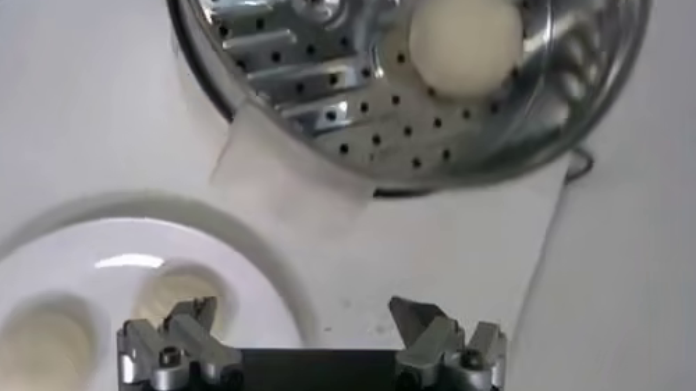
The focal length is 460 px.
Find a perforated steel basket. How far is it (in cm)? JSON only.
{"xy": [293, 10], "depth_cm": 30.1}
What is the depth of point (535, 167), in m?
0.245
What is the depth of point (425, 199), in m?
0.473
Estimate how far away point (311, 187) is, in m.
0.242
